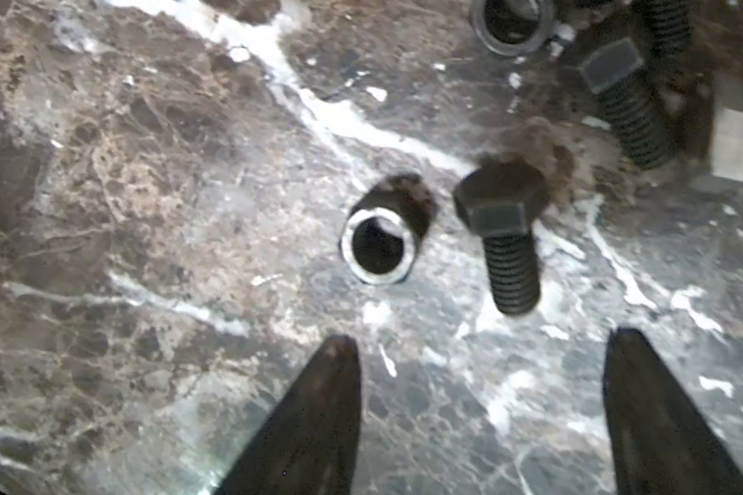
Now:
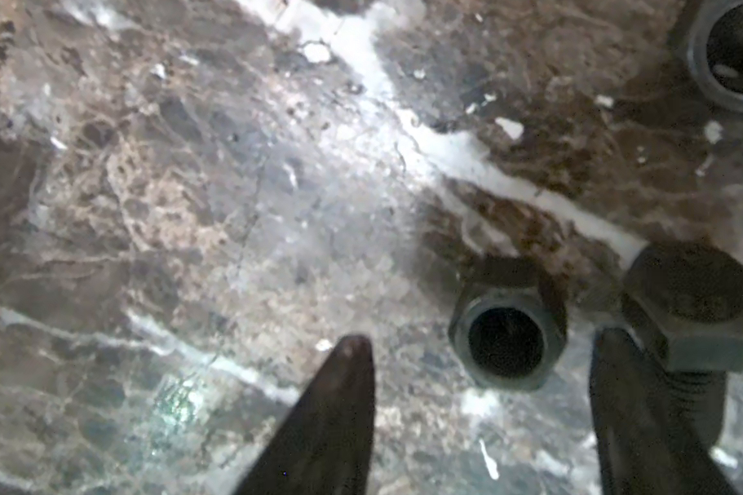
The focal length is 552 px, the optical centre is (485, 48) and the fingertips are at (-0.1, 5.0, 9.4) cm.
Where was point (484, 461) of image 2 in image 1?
[384, 362]
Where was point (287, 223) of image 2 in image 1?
[225, 185]
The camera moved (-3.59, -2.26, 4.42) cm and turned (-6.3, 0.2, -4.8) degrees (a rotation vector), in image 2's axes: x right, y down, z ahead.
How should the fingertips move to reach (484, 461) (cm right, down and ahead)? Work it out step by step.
In image 1: (384, 362)
Lens distortion: small
Corrected for the turn = (384, 362) rotated by (6.3, -0.2, 4.8) degrees = (365, 277)
Disparity in y = 277 - 461 = -184 px
Pixels from centre = 277 - 48 = 229 px
Depth = (focal length * move down - pixels from centre * move ahead) / disparity = (552 * (-2.26) - 229 * 4.42) / (-184) = (-1247.52 - 1012.18) / (-184) = -2259.7 / (-184) = 12.3 cm
Right of the camera ≈ 0.0 cm
Down from the camera ≈ 8.6 cm
Offset = (right, down, depth) - fingertips = (0.0, 8.6, 12.3) - (-0.1, 5.0, 9.4) = (0.1, 3.6, 2.9) cm
Between the fingers? no
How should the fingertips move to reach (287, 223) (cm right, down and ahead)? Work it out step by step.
In image 1: (225, 185)
Lens distortion: small
Corrected for the turn = (225, 185) rotated by (6.3, -0.2, 4.8) degrees = (220, 101)
Disparity in y = 101 - 223 = -122 px
Pixels from centre = 101 - 48 = 53 px
Depth = (focal length * move down - pixels from centre * move ahead) / disparity = (552 * (-2.26) - 53 * 4.42) / (-122) = (-1247.52 - 234.26) / (-122) = -1481.78 / (-122) = 12.1 cm
Right of the camera ≈ -4.3 cm
Down from the camera ≈ 3.6 cm
Offset = (right, down, depth) - fingertips = (-4.3, 3.6, 12.1) - (-0.1, 5.0, 9.4) = (-4.2, -1.4, 2.7) cm
Between the fingers? no
